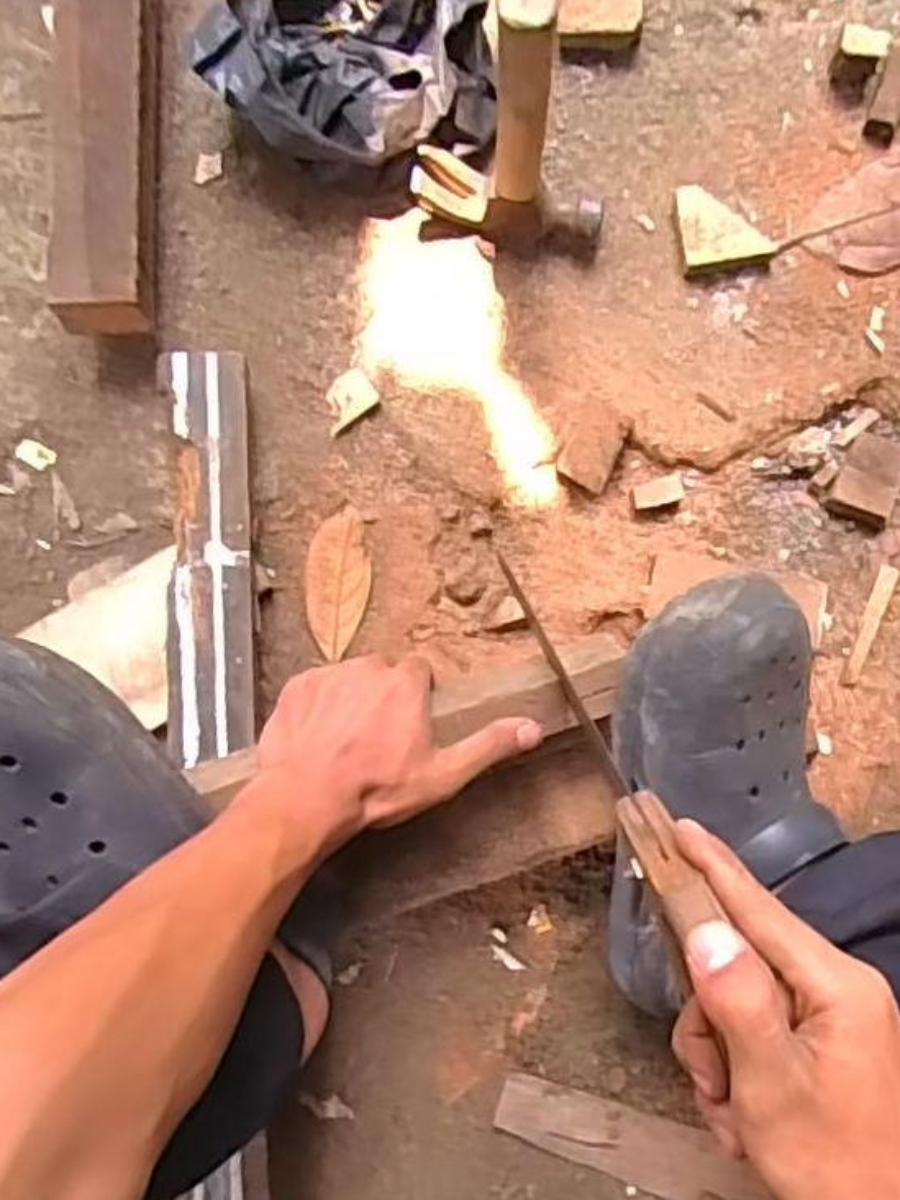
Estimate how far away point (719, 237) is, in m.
0.668
